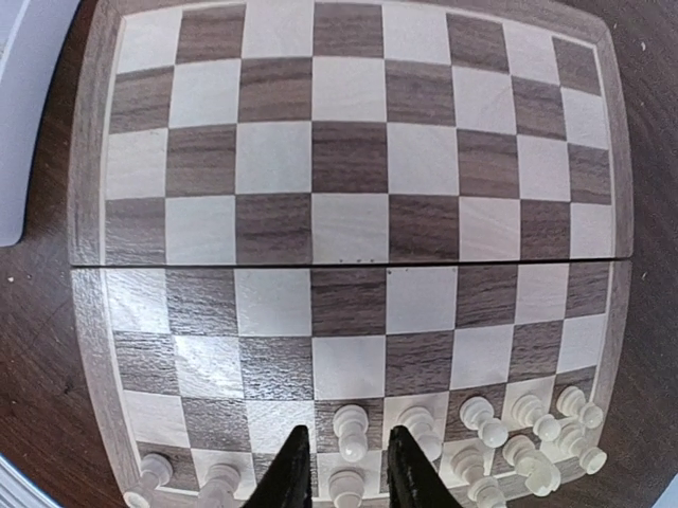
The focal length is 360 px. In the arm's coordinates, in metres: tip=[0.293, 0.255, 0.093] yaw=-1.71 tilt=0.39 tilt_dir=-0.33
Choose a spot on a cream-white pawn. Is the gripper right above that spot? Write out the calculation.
Cream-white pawn: at (531, 463)
Going straight down, the gripper lands at: (339, 376)
Gap right in the picture ≈ 0.090 m
Gap up in the picture ≈ -0.050 m
Picture right, in the arm's axes = (cos(yaw), sin(yaw)) = (cos(-1.71), sin(-1.71)) = (-0.139, -0.990)
Picture up, in the arm's axes = (-sin(yaw), cos(yaw)) = (0.990, -0.139)
Move = gap right * picture right + gap up * picture up = 0.090 * (-0.139, -0.990) + (-0.050) * (0.990, -0.139) = (-0.062, -0.082) m
Goal = tip + move = (0.293, 0.255) + (-0.062, -0.082) = (0.231, 0.173) m
Distance to move = sqrt((-0.062)^2 + (-0.082)^2) = 0.103 m
Lined up (within 0.02 m)? 0.103 >= 0.02, so no
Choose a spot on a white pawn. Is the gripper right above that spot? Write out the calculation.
White pawn: at (477, 413)
Going straight down, the gripper lands at: (339, 376)
Gap right in the picture ≈ 0.062 m
Gap up in the picture ≈ -0.022 m
Picture right, in the arm's axes = (cos(yaw), sin(yaw)) = (cos(-1.71), sin(-1.71)) = (-0.139, -0.990)
Picture up, in the arm's axes = (-sin(yaw), cos(yaw)) = (0.990, -0.139)
Move = gap right * picture right + gap up * picture up = 0.062 * (-0.139, -0.990) + (-0.022) * (0.990, -0.139) = (-0.030, -0.058) m
Goal = tip + move = (0.293, 0.255) + (-0.030, -0.058) = (0.263, 0.197) m
Distance to move = sqrt((-0.030)^2 + (-0.058)^2) = 0.065 m
Lined up (within 0.02 m)? 0.065 >= 0.02, so no
